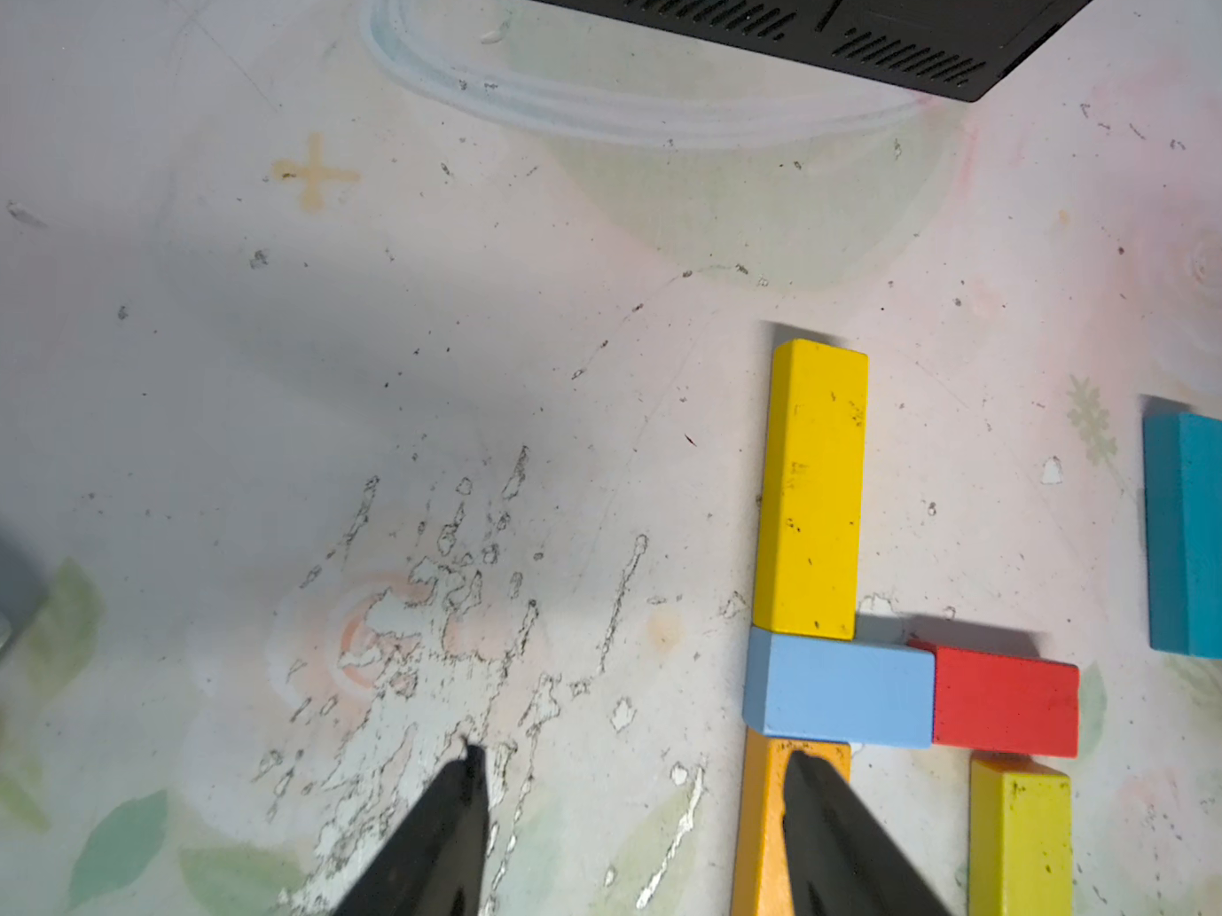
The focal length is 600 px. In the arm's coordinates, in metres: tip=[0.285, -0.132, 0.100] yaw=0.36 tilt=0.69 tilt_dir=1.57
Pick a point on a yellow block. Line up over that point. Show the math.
Yellow block: pixel (810, 491)
Where the gripper would land: (555, 643)
Error right in the image ≈ 0.079 m
Error up in the image ≈ 0.043 m
Image right, in the arm's axes = (cos(yaw), sin(yaw)) = (cos(0.36), sin(0.36)) = (0.936, 0.352)
Image up, in the arm's axes = (-sin(yaw), cos(yaw)) = (-0.352, 0.936)
Move = error right · image right + error up · image up = 0.079 · (0.936, 0.352) + 0.043 · (-0.352, 0.936) = (0.059, 0.068) m
Goal = tip + move = (0.285, -0.132) + (0.059, 0.068) = (0.344, -0.064) m
Distance to move = √(0.059² + 0.068²) = 0.090 m
Lined up already (within 0.02 m)? 0.090 ≥ 0.02, so no
